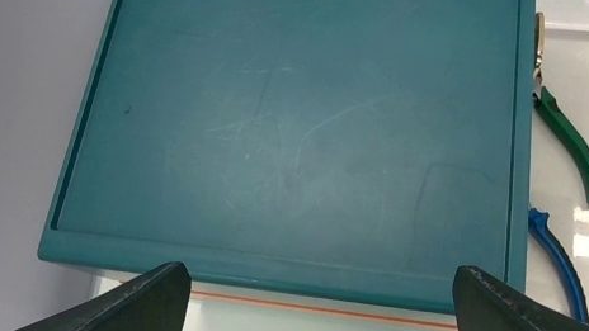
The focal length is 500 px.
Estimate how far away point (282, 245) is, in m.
0.225
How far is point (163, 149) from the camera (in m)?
0.241
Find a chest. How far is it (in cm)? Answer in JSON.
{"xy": [305, 97], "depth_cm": 24.4}
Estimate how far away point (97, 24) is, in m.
0.495
